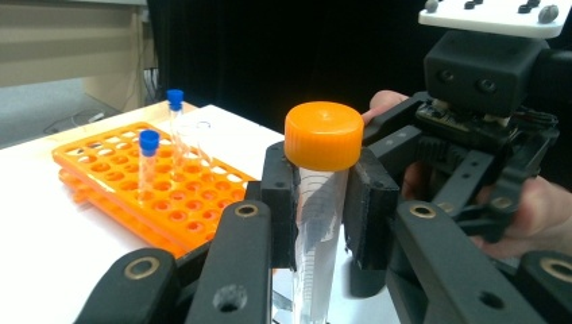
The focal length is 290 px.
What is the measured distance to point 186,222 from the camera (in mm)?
273

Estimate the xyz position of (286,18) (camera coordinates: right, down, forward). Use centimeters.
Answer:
(0.2, -54.0, 109.5)

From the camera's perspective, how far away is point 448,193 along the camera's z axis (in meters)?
0.119

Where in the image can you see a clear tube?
[319, 236]

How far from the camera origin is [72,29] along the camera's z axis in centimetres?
134.6

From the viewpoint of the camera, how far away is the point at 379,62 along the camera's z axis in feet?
3.138

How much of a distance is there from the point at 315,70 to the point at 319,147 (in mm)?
1083

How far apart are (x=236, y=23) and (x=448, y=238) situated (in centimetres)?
133.5

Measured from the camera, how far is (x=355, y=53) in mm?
993

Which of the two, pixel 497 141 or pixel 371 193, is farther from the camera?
pixel 497 141

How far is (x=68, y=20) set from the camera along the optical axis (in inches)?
51.80

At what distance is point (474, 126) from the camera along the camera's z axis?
0.461ft

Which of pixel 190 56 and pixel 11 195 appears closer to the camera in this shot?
pixel 11 195

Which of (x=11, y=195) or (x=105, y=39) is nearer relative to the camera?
(x=11, y=195)

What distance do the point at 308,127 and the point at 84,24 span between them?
1740 millimetres

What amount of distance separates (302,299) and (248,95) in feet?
4.194

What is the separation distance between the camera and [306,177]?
84mm

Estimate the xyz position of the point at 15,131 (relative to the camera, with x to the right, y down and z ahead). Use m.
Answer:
(-1.419, -0.160, 1.524)
